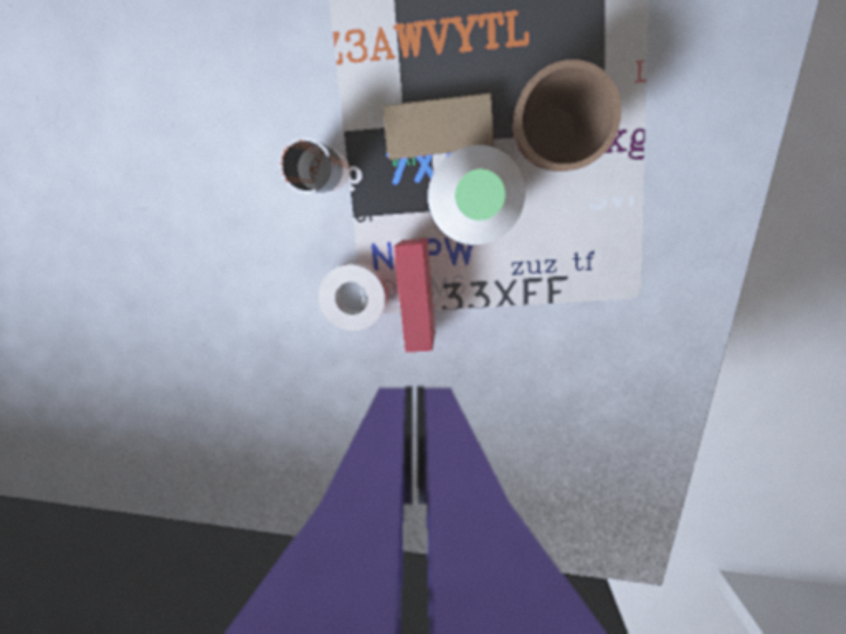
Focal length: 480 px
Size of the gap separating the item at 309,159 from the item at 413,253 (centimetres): 7.0
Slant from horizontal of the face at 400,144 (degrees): 0
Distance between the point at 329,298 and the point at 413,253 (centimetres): 10.3
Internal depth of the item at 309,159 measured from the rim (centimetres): 6.7
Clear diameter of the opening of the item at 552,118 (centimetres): 6.4
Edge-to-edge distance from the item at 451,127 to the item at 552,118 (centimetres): 1.8
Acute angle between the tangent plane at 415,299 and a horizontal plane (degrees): 0
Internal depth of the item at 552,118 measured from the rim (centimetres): 7.8
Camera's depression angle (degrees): 76
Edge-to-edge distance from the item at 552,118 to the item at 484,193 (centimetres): 1.3
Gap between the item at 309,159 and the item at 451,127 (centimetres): 3.9
